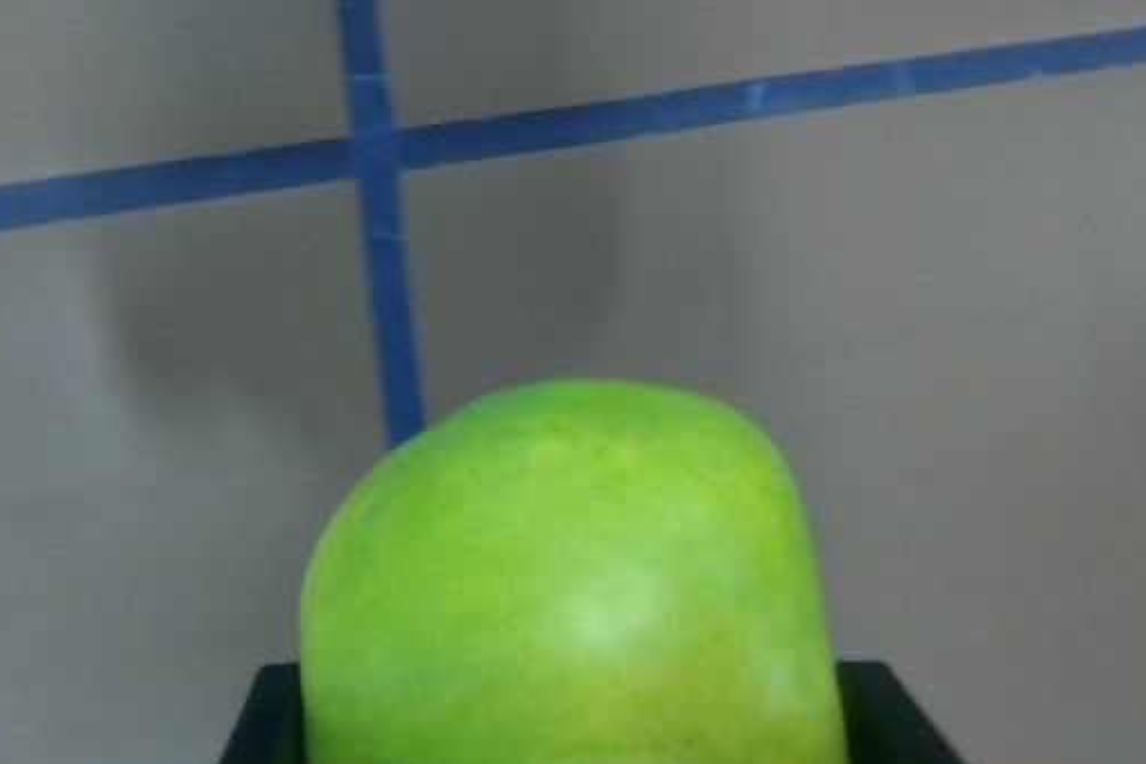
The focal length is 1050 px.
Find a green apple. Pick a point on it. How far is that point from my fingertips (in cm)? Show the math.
Where the fingertips would meet: at (568, 703), depth ≈ 16.0 cm
Green apple: at (568, 661), depth ≈ 14.1 cm
Ahead = object depth - fingertip depth = 14.1 - 16.0 = -1.9 cm
Right of the fingertips ≈ -0.2 cm
Down from the fingertips ≈ -1.2 cm
Total distance = √(ahead² + right² + down²) = √((-1.9)² + (-0.2)² + (-1.2)²) = 2.3 cm
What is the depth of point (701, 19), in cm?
26.9
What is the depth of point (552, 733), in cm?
14.1
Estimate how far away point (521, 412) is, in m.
0.162
